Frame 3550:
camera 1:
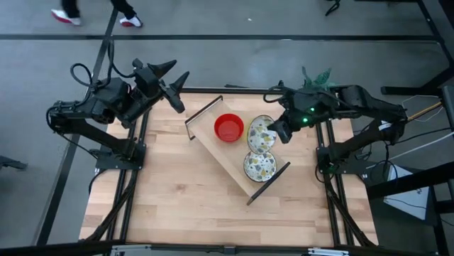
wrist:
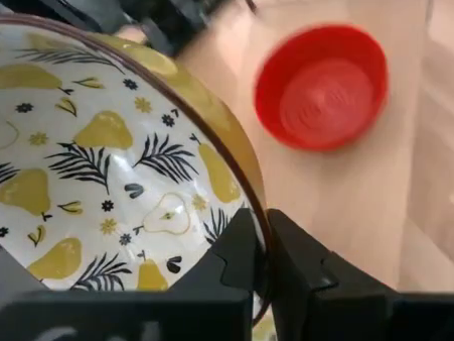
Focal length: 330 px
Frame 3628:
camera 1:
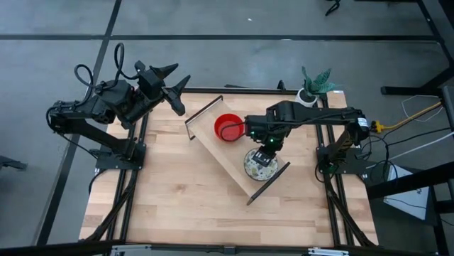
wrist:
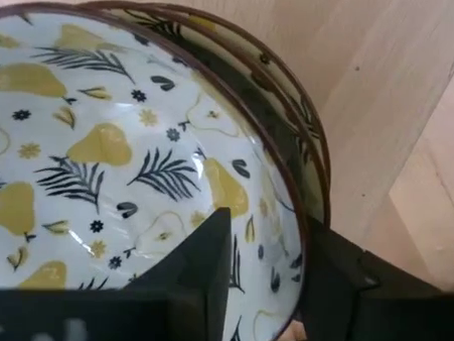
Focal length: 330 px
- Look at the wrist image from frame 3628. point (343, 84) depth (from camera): 16.3 centimeters
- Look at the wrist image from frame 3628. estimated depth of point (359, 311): 5.9 centimeters
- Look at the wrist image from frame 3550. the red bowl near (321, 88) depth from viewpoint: 33.7 centimeters
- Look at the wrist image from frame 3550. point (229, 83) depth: 61.4 centimeters
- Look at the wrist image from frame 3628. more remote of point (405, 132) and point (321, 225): point (405, 132)
